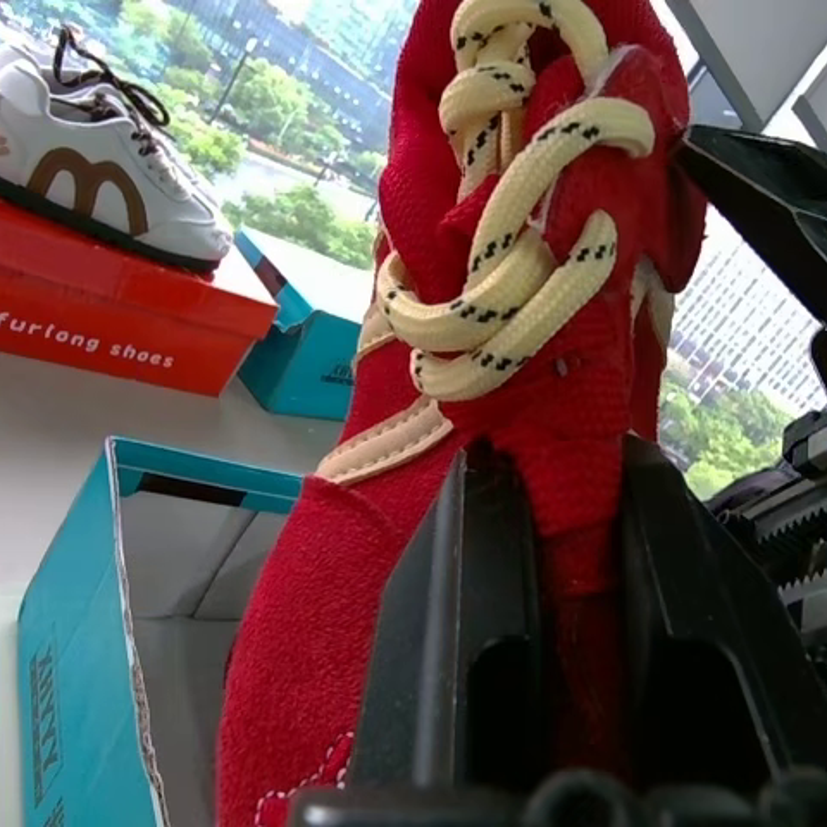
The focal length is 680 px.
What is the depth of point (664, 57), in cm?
9.8
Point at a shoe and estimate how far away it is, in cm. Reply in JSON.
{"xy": [541, 240], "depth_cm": 7.8}
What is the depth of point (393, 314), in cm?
9.0
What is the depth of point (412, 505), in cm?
9.9
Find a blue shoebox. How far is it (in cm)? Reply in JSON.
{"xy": [297, 371], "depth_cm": 51.4}
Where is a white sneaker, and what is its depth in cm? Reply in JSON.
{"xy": [21, 136], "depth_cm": 35.9}
